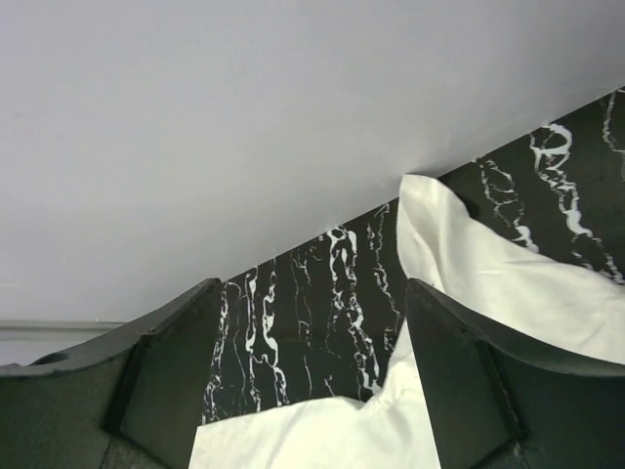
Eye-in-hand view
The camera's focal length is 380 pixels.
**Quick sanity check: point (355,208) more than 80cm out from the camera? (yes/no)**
no

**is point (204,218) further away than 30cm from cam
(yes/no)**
yes

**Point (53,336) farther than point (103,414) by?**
about 58.4cm

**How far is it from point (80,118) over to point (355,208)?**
about 24.6cm

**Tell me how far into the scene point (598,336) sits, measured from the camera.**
about 24.0cm

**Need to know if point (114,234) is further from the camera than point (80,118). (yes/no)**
yes

